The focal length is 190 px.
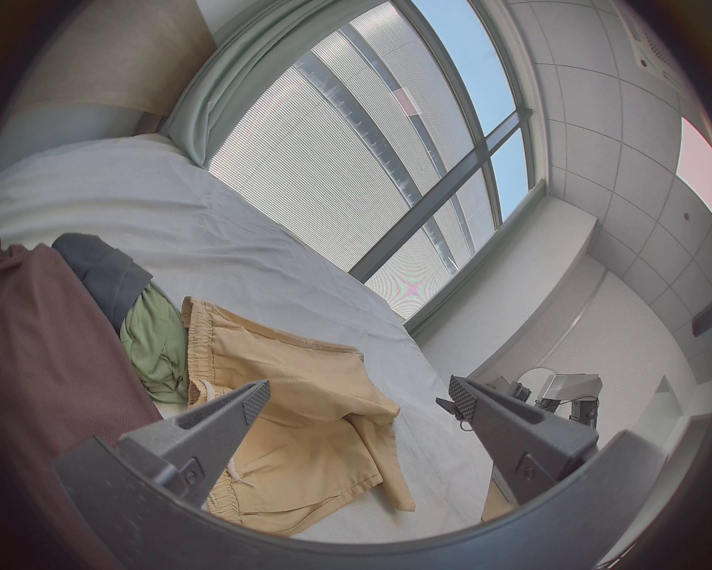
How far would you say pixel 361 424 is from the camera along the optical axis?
1.020 feet

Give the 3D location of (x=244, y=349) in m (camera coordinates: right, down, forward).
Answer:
(-0.130, 0.075, 0.200)

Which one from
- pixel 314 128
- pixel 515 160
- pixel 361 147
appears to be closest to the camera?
pixel 314 128

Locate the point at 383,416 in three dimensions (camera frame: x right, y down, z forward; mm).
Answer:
(54, 260, 333)

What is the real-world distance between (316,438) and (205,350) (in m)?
0.209

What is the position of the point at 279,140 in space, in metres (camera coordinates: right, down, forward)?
(-0.404, -0.763, 0.824)

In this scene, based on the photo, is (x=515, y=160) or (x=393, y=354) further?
(x=515, y=160)

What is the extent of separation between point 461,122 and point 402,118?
24.26 inches

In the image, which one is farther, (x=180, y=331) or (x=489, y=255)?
(x=489, y=255)

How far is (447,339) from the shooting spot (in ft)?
6.454

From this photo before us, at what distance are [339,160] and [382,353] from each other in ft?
3.563

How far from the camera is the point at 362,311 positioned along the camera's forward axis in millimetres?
953

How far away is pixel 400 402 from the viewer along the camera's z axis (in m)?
0.530

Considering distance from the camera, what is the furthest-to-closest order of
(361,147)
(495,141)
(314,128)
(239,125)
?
1. (495,141)
2. (361,147)
3. (314,128)
4. (239,125)

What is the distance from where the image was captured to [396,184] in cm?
130.2

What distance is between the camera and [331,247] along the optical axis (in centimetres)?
140.3

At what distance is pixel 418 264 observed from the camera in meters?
1.767

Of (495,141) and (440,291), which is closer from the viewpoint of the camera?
(495,141)

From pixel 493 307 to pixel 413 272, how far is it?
998 millimetres

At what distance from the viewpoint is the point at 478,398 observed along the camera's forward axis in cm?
6.4

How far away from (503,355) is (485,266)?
47.05 inches

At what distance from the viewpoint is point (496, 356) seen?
1822mm

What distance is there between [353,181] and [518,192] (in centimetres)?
220.8
